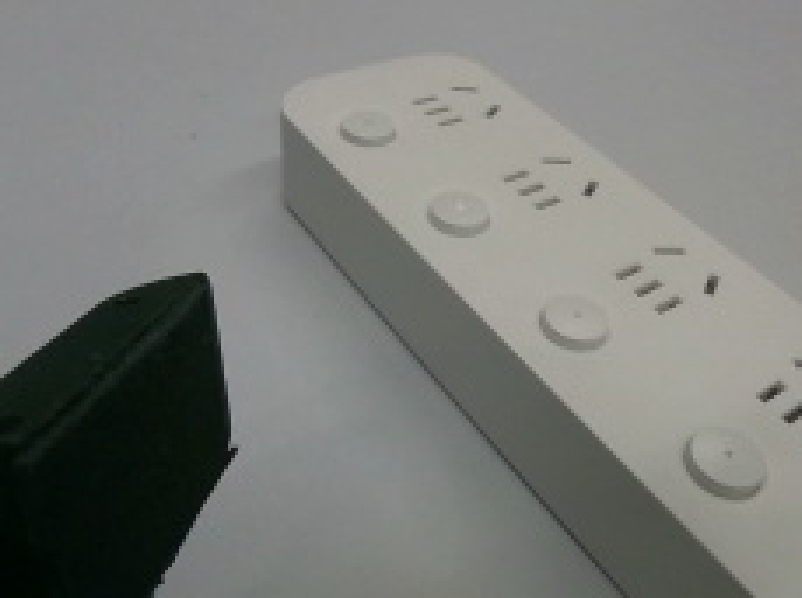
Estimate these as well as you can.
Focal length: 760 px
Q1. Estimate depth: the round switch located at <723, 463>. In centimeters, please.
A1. Approximately 13.7 cm.

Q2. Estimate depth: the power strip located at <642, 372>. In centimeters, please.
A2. Approximately 15.4 cm.

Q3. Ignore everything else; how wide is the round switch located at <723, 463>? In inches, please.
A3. Maybe 0.6 in.

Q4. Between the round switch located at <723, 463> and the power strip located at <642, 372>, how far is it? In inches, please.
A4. That's roughly 1.0 in.

